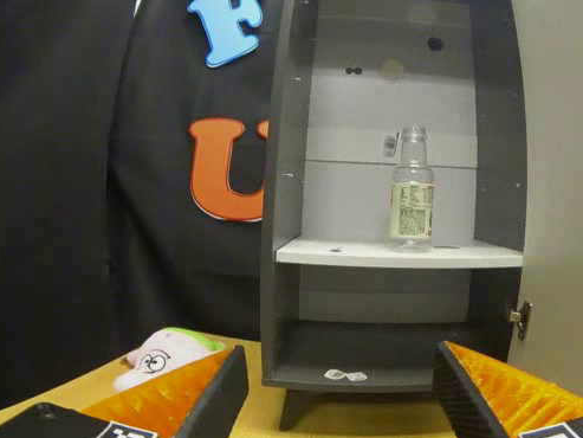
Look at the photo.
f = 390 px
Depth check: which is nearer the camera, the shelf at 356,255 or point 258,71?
shelf at 356,255
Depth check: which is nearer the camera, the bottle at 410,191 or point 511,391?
point 511,391
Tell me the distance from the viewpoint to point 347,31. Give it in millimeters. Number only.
703
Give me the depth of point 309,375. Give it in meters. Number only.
0.478
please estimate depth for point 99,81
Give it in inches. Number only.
35.3
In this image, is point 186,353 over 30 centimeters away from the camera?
yes
